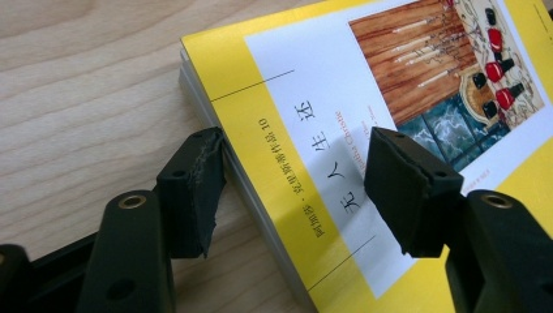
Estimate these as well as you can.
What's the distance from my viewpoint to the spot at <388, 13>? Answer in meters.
It's about 0.123 m away.
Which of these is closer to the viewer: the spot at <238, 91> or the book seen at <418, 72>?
the spot at <238, 91>
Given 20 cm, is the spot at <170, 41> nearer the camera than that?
Yes.
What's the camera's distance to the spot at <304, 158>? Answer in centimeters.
It's roughly 9.5 cm from the lens.
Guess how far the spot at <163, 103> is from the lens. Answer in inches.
The depth is 4.4 in.
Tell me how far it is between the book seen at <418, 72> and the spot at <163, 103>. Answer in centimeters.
About 10.9 cm apart.
